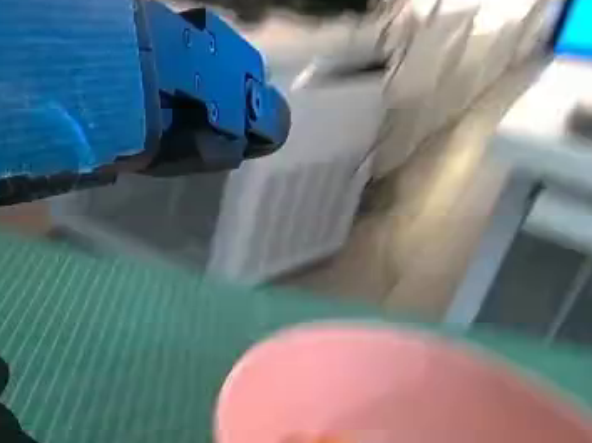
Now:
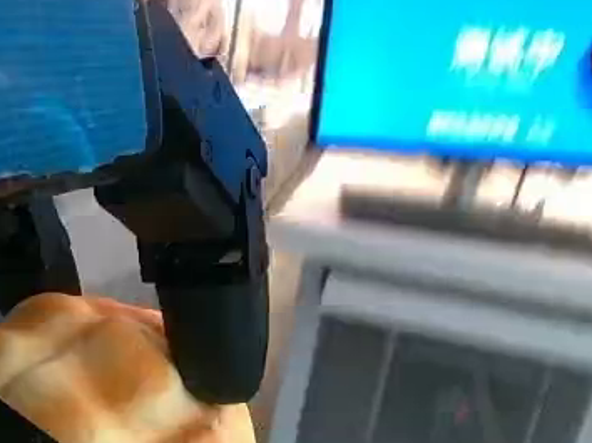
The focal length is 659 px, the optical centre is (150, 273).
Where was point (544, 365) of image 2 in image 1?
out of view
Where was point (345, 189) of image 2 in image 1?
[580, 104]
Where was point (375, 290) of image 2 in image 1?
[589, 213]
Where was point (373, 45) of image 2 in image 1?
out of view
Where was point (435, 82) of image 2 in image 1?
out of view
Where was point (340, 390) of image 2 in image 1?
[516, 311]
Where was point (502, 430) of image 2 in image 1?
out of view
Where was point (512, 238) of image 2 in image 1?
out of view
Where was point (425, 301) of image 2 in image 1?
out of view
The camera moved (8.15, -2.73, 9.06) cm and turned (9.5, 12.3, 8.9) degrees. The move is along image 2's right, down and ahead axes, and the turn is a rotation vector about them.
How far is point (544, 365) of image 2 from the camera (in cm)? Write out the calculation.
In image 1: out of view, so can't triangulate
Depth ~ 120.1 cm
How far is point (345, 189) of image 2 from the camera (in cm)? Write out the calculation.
In image 1: (580, 104)
Lens distortion: too large to triangulate
Depth ~ 121.0 cm
